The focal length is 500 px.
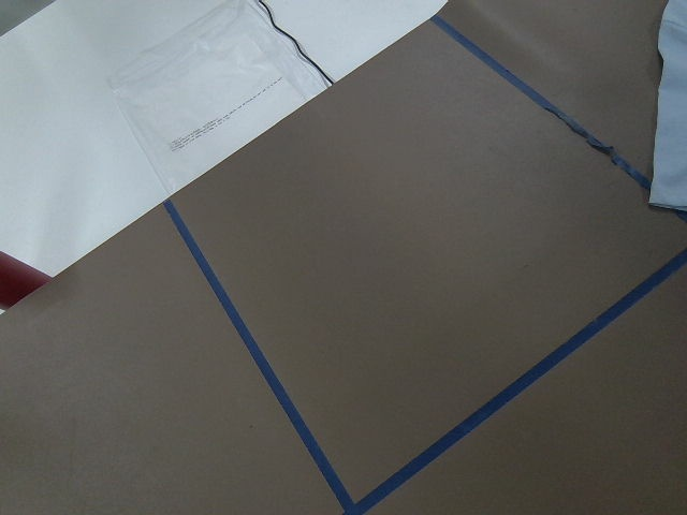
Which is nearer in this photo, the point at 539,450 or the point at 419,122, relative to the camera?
the point at 539,450

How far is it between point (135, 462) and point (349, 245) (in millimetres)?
295

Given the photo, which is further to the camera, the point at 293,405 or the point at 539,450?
the point at 293,405

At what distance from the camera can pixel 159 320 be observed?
20.86 inches

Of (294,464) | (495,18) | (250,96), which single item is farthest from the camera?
(250,96)

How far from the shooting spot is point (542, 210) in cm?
49.3

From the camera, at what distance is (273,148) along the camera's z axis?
0.591m

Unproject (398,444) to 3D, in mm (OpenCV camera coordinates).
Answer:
(48, 160, 434)

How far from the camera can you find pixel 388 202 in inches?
20.94

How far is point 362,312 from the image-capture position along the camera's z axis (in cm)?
48.8

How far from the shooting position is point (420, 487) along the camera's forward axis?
417mm

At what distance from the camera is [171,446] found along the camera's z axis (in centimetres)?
47.3

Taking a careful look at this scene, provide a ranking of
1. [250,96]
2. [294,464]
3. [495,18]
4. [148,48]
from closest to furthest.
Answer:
[294,464]
[495,18]
[250,96]
[148,48]

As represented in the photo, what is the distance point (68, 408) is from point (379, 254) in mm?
355

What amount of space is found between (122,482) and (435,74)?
54.5 cm

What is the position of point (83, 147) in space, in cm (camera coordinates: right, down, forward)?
(-42.2, -18.3, 80.6)

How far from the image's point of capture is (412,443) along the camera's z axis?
1.417 feet

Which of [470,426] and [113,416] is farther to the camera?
[113,416]

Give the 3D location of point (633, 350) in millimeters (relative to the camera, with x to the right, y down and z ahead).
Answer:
(248, 77, 426)

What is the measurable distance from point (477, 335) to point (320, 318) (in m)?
0.151

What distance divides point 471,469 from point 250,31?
744mm

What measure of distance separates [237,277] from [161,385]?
0.132m

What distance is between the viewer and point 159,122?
0.792 meters
